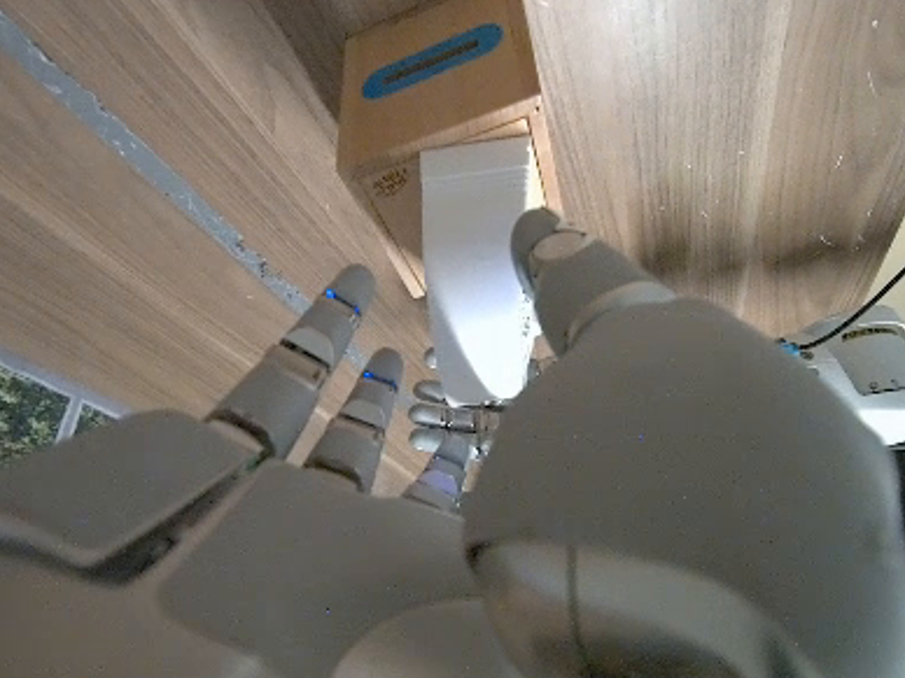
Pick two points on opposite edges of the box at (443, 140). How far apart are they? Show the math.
True size ≈ 8.3 cm
Edges: (348, 181), (539, 99)
Size in the image = √((539 - 348)² + (181 - 99)²) = 208 px
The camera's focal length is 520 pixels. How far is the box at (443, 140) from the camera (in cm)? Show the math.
Depth = focal length · true size / size in the image = 520 · 8.3 / 208 = 20.8 cm
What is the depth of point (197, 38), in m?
0.259
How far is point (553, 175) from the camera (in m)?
0.231
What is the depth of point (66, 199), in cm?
33.5
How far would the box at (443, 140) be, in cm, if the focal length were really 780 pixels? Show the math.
Depth = focal length · true size / size in the image = 780 · 8.3 / 208 = 31.1 cm
